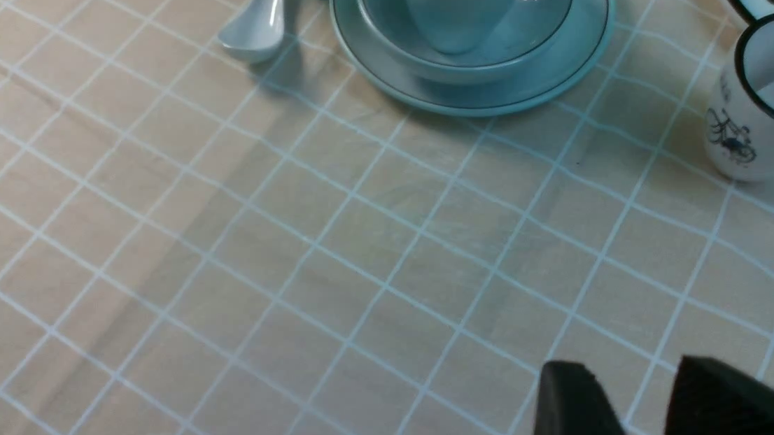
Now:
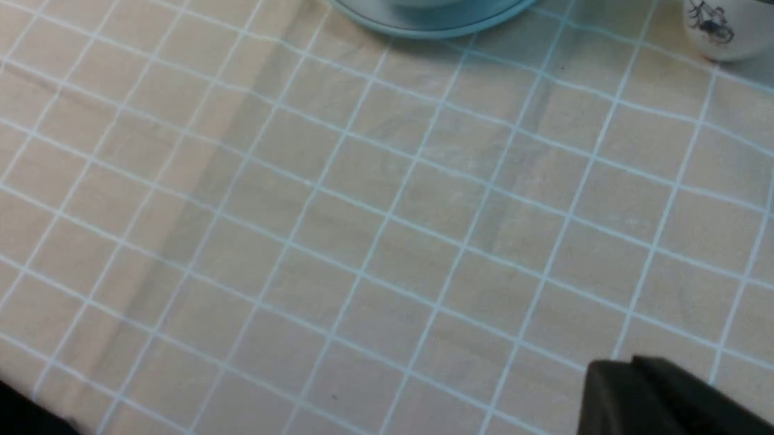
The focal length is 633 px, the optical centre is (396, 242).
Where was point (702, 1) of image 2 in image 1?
[728, 118]
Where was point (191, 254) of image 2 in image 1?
[171, 296]
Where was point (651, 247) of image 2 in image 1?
[653, 358]
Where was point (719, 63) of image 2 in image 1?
[734, 181]
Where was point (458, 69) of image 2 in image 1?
[474, 149]
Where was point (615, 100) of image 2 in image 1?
[628, 202]
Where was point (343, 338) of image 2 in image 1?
[319, 411]
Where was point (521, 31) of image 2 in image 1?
[541, 120]
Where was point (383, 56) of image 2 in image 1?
[400, 125]
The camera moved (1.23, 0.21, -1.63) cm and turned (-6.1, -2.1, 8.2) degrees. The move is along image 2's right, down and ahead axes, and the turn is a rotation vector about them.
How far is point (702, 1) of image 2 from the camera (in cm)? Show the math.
In image 1: (728, 118)
Lens distortion: small
Without the rotation = (728, 118) rotated by (6.1, 2.1, -8.2) degrees = (742, -8)
Disparity in x = 742 − 702 = 40 px
Pixels from centre = 742 − 396 = 346 px
Depth = (focal length × move right − pixels from centre × move ahead) ÷ disparity = (633 × 1.23 − 346 × (-1.63)) ÷ 40 = (778.59 − (-563.98)) ÷ 40 = 1342.57 ÷ 40 = 33.6 cm
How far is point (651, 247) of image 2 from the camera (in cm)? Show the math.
In image 1: (653, 358)
Lens distortion: small
Without the rotation = (653, 358) rotated by (6.1, 2.1, -8.2) degrees = (687, 251)
Disparity in x = 687 − 651 = 36 px
Pixels from centre = 687 − 396 = 291 px
Depth = (focal length × move right − pixels from centre × move ahead) ÷ disparity = (633 × 1.23 − 291 × (-1.63)) ÷ 36 = (778.59 − (-474.33)) ÷ 36 = 1252.92 ÷ 36 = 34.8 cm
